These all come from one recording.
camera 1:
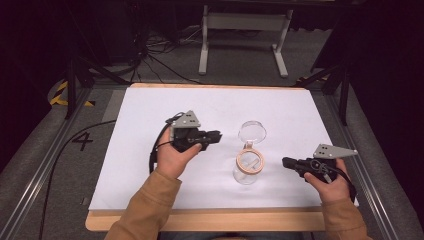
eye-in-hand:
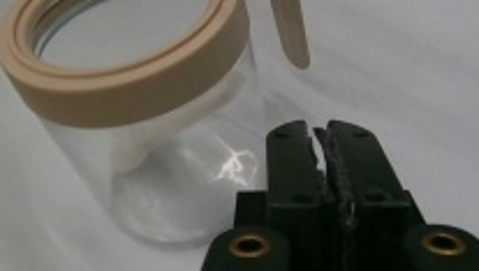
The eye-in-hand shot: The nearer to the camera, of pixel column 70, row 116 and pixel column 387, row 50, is pixel column 70, row 116.
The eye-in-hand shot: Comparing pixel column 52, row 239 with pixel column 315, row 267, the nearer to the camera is pixel column 315, row 267.
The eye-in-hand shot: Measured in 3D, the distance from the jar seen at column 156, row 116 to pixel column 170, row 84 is 0.5 inches.
